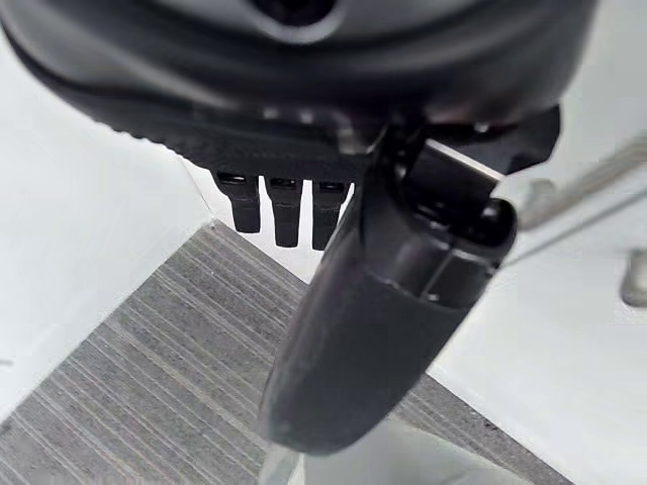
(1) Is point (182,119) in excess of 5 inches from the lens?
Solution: No.
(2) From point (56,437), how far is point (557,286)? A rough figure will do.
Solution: approx 30 inches
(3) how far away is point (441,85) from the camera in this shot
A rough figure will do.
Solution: That's 2 inches.
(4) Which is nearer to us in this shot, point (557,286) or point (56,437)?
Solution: Point (557,286) is closest.
